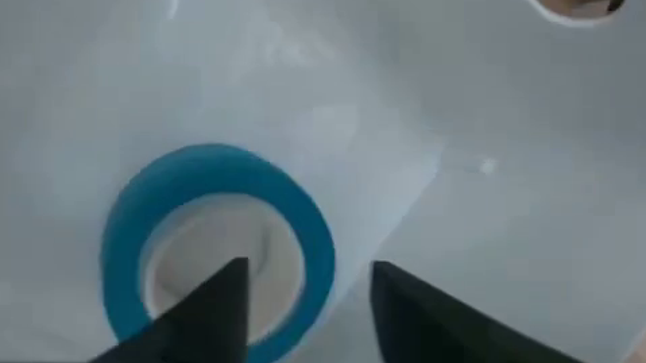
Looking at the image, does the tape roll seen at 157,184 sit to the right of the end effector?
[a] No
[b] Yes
[a] No

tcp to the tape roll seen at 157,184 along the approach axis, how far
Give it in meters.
0.012m

